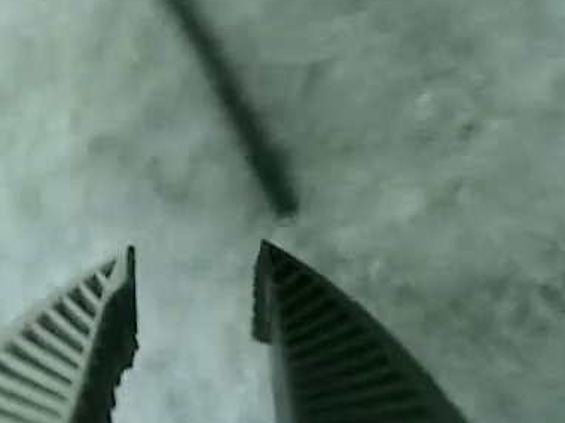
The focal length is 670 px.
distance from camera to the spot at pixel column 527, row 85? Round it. 14cm.
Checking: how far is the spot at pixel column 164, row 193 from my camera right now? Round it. 14cm.
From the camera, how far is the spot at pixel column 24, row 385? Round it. 9cm.
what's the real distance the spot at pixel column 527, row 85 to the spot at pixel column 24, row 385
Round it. 11cm.
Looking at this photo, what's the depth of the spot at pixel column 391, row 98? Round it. 14cm.
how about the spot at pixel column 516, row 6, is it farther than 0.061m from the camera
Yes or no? Yes.
